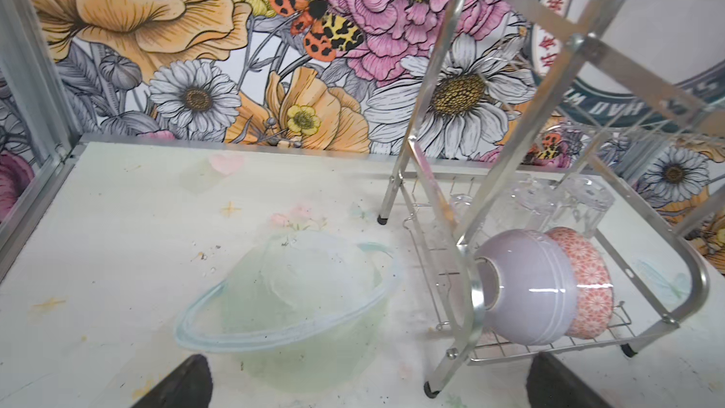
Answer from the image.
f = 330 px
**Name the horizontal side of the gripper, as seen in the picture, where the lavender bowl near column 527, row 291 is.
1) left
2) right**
2

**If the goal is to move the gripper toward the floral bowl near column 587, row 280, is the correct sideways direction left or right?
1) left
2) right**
2

